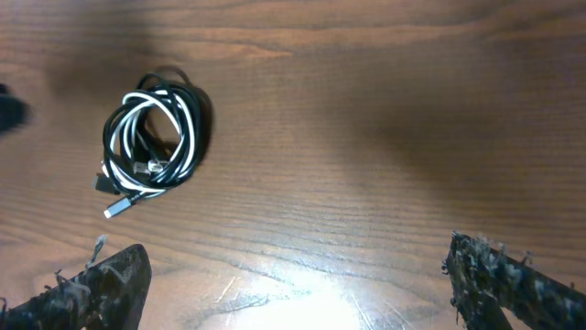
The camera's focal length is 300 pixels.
Please tell me the depth of the spot at (264, 87) as seen from the camera.
Answer:
Approx. 9.6 in
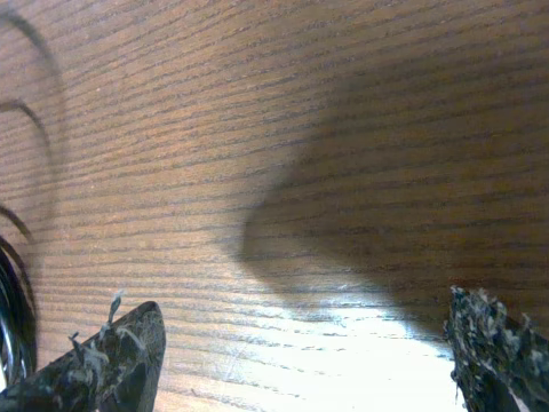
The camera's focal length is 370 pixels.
Please tell me the depth of the spot at (424, 330) as seen from the camera.
Answer:
Approx. 3.8 in
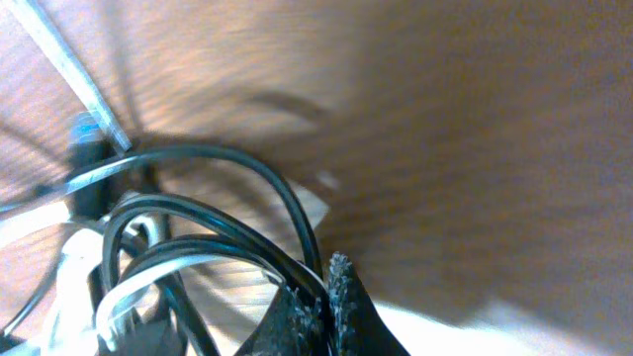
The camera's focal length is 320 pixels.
Please tell me the depth of the spot at (228, 61) as seen from the camera.
Answer:
Approx. 3.7 in
